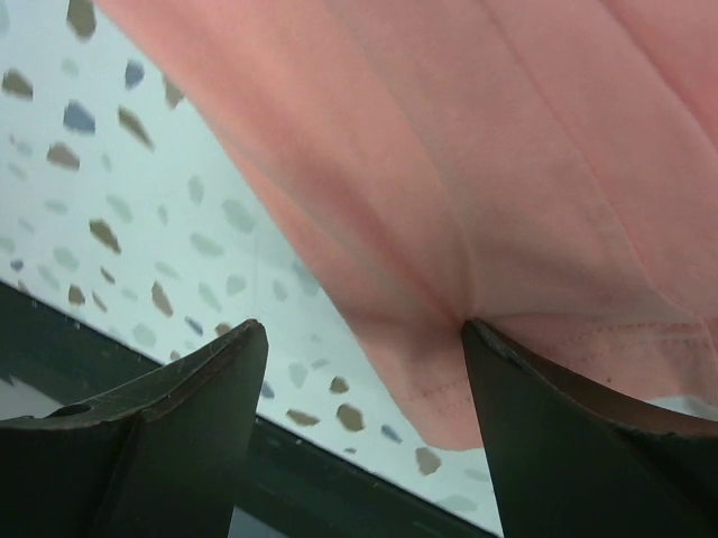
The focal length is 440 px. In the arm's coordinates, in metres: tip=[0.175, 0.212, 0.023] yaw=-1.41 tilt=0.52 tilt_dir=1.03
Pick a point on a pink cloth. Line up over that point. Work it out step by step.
Pink cloth: at (499, 161)
Where the gripper would land: (379, 307)
Error right in the picture ≈ 0.034 m
Error up in the picture ≈ 0.058 m
Picture right, in the arm's axes = (cos(yaw), sin(yaw)) = (cos(-1.41), sin(-1.41)) = (0.160, -0.987)
Picture up, in the arm's axes = (-sin(yaw), cos(yaw)) = (0.987, 0.160)
Move = error right × picture right + error up × picture up = 0.034 × (0.160, -0.987) + 0.058 × (0.987, 0.160) = (0.063, -0.024) m
New position = tip + move = (0.175, 0.212) + (0.063, -0.024) = (0.238, 0.188) m
Distance to move = √(0.063² + (-0.024)²) = 0.067 m
Lined up before moving (within 0.02 m)? 0.067 ≥ 0.02, so no
